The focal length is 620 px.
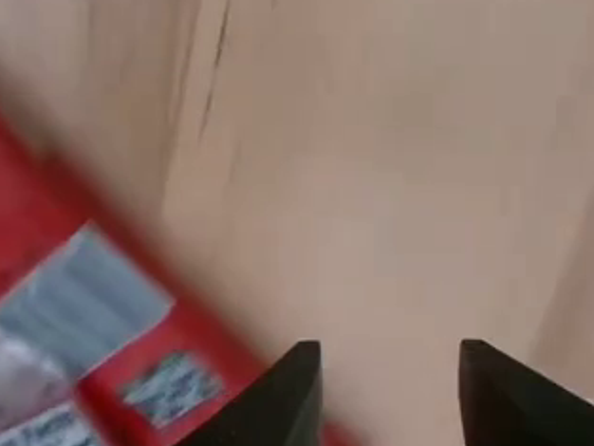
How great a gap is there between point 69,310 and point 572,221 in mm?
135

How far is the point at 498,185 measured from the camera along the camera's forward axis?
0.527 ft

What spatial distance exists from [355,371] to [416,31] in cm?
9.6

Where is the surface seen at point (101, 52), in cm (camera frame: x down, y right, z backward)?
(-3.9, -4.4, -14.6)

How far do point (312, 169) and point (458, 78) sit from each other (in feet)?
0.140

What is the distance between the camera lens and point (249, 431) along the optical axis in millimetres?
69

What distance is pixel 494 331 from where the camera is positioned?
0.177 meters

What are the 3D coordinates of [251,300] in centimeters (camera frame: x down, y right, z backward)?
(2.2, -1.2, -17.0)

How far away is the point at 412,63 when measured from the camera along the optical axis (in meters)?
0.149

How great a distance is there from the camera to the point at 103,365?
0.522 ft

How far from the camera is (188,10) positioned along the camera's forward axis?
0.143 metres

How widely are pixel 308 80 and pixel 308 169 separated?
2.2 centimetres

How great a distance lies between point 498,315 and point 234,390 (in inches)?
3.11

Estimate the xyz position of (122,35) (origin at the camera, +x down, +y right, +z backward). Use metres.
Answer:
(-0.043, -0.039, -0.144)

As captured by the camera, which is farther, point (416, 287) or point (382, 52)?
point (416, 287)

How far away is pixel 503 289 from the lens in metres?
0.172

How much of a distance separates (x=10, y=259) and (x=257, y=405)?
95 mm

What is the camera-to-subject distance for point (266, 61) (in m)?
0.147

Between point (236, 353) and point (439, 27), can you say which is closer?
point (439, 27)

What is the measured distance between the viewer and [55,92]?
149mm
